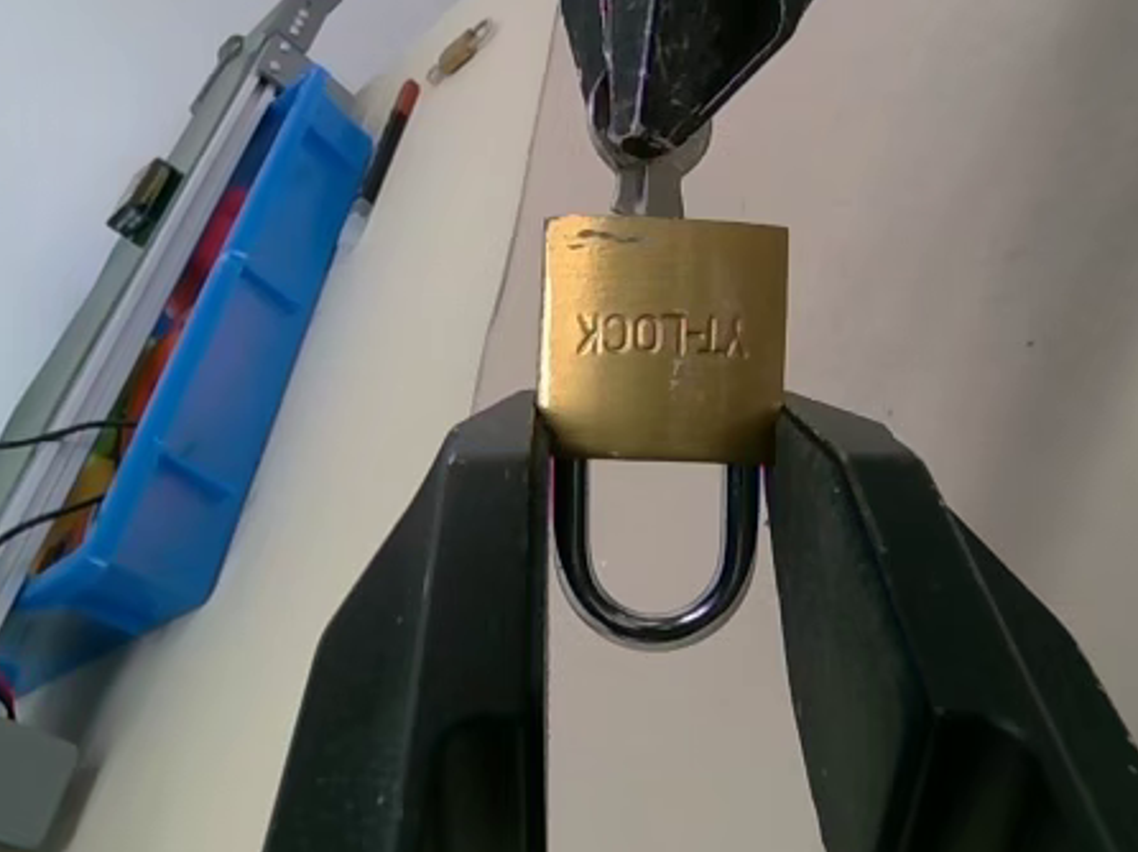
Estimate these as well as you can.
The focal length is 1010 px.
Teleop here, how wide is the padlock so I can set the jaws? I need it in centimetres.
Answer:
About 2.4 cm
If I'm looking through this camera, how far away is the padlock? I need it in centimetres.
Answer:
About 10.1 cm
